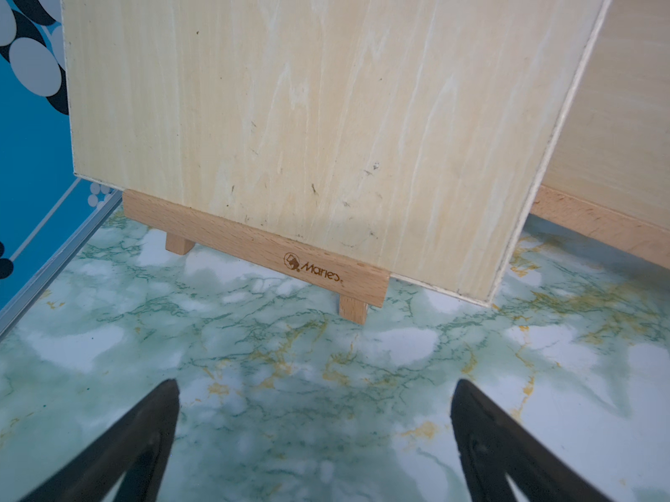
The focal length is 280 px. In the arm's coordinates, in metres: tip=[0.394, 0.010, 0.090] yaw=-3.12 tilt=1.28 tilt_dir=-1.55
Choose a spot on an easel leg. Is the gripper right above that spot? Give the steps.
Easel leg: at (352, 312)
Where the gripper would land: (309, 451)
Offset right in the picture ≈ 0.030 m
Offset up in the picture ≈ 0.073 m
Picture right, in the arm's axes = (cos(yaw), sin(yaw)) = (cos(-3.12), sin(-3.12)) = (-1.000, -0.022)
Picture up, in the arm's axes = (-sin(yaw), cos(yaw)) = (0.022, -1.000)
Move = offset right * picture right + offset up * picture up = 0.030 * (-1.000, -0.022) + 0.073 * (0.022, -1.000) = (-0.028, -0.074) m
Target = tip + move = (0.394, 0.010) + (-0.028, -0.074) = (0.366, -0.064) m
Length of the move = sqrt((-0.028)^2 + (-0.074)^2) = 0.079 m
Lined up (within 0.02 m)? 0.079 >= 0.02, so no
